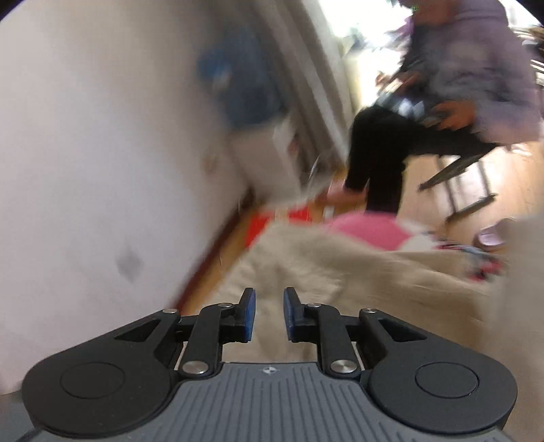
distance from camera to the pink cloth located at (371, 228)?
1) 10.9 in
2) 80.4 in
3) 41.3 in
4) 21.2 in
1
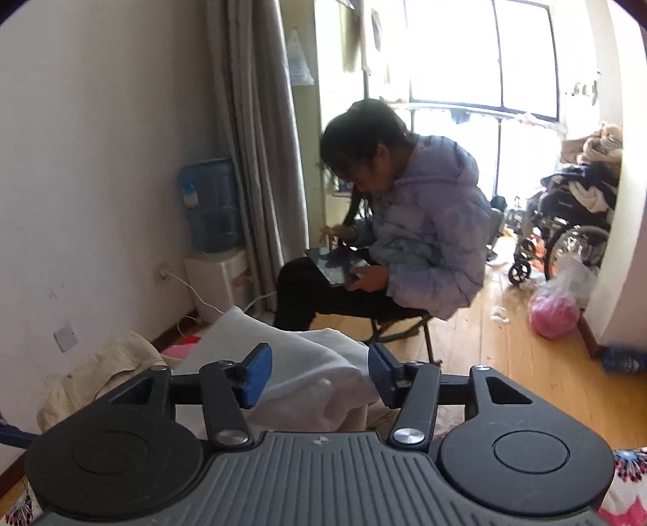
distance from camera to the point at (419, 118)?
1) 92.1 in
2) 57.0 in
1
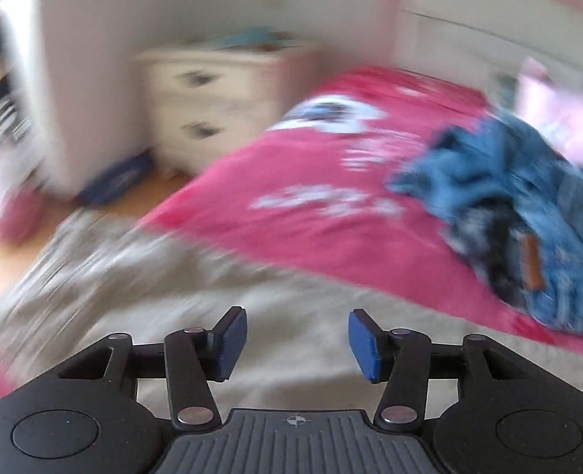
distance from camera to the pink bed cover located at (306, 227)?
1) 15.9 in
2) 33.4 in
1
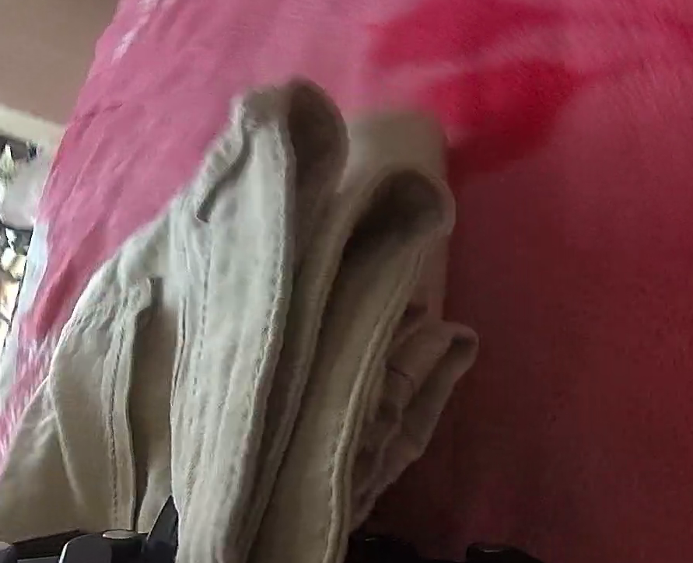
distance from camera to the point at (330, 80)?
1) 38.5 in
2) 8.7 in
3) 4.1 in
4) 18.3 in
2
